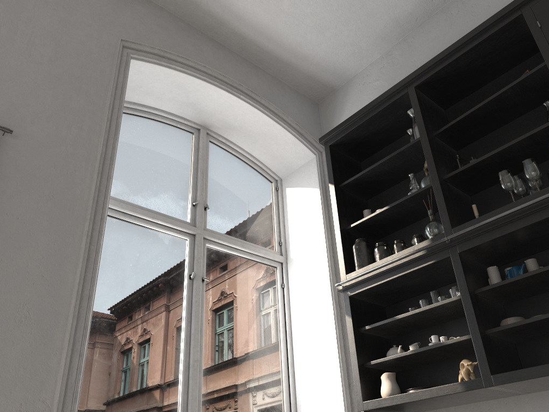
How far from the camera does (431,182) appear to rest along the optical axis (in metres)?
3.06

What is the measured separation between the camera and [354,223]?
3383 millimetres

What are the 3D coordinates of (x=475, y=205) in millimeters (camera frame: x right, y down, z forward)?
(1172, -3, 2791)

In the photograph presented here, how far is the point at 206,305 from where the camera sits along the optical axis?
3.46 metres

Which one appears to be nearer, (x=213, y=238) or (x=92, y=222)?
(x=92, y=222)

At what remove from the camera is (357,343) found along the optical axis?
299cm

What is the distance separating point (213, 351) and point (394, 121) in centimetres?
212

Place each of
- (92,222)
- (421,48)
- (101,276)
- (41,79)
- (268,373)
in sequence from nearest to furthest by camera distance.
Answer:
(92,222) < (41,79) < (101,276) < (268,373) < (421,48)

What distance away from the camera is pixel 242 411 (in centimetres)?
328

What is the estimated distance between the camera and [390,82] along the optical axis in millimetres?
4070

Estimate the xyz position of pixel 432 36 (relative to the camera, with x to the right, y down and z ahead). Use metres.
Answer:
(1.27, -1.36, 3.86)

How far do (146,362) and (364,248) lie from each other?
1573 mm

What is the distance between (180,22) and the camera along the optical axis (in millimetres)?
3821

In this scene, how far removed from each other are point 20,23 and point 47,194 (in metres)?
1.10

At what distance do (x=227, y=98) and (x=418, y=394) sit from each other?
8.48 ft

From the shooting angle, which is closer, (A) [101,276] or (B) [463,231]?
(B) [463,231]

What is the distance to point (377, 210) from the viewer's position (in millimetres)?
3425

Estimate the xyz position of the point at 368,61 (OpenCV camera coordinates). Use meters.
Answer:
(0.85, -1.29, 4.33)

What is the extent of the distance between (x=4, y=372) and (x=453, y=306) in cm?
226

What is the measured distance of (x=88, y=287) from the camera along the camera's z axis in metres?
2.39

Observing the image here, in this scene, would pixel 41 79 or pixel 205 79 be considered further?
pixel 205 79

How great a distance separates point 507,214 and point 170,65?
2.46 meters

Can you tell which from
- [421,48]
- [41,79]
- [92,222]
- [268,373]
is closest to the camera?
[92,222]
